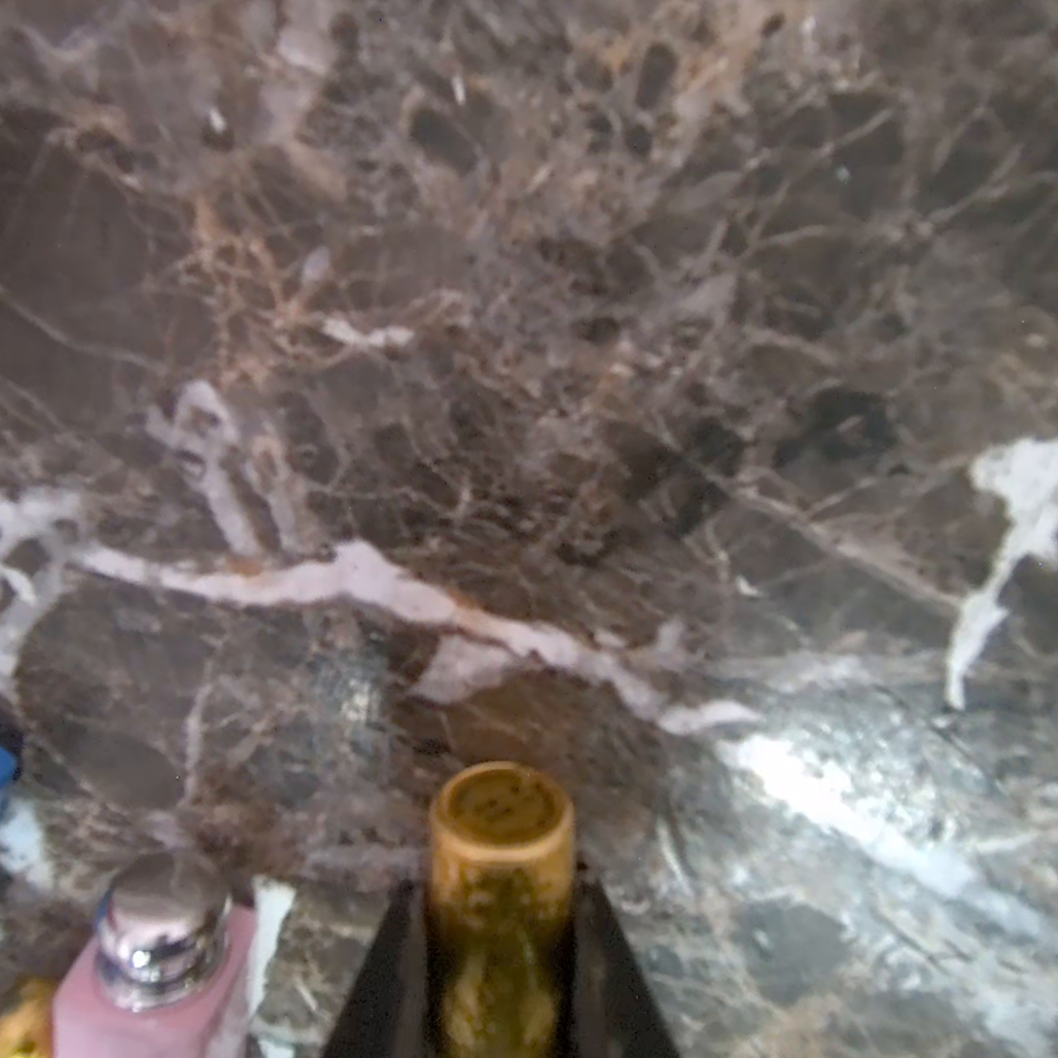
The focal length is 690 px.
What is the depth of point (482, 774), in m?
0.083
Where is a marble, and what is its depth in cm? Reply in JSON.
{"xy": [326, 356], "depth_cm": 8.1}
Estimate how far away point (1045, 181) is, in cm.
7.0
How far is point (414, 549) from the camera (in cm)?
8.6
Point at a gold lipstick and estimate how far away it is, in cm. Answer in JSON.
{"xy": [504, 819], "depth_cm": 7.8}
